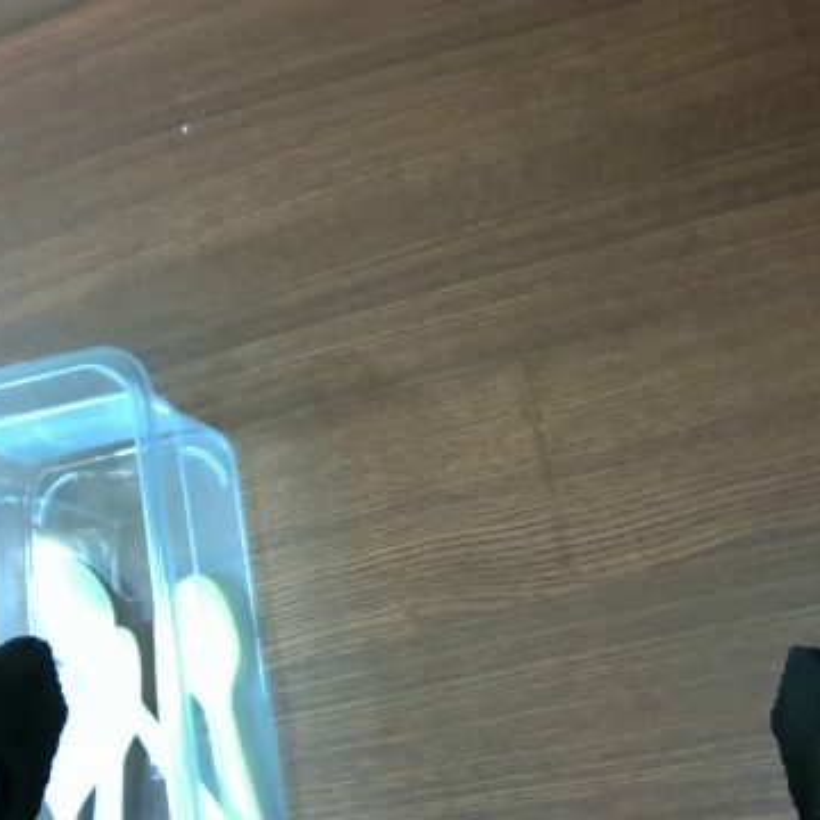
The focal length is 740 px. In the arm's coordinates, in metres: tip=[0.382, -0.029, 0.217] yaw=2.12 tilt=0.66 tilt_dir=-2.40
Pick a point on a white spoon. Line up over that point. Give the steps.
White spoon: at (208, 627)
Spot straight below the gripper: (498, 605)
Gap right in the image ≈ -0.130 m
Gap up in the image ≈ -0.012 m
Image right, in the arm's axes = (cos(yaw), sin(yaw)) = (cos(2.12), sin(2.12)) = (-0.522, 0.853)
Image up, in the arm's axes = (-sin(yaw), cos(yaw)) = (-0.853, -0.522)
Move = gap right * image right + gap up * image up = -0.130 * (-0.522, 0.853) + (-0.012) * (-0.853, -0.522) = (0.078, -0.105) m
Target = tip + move = (0.382, -0.029) + (0.078, -0.105) = (0.460, -0.134) m
Length of the move = sqrt(0.078^2 + (-0.105)^2) = 0.131 m
Lined up to begin with (within 0.02 m)? 0.131 >= 0.02, so no
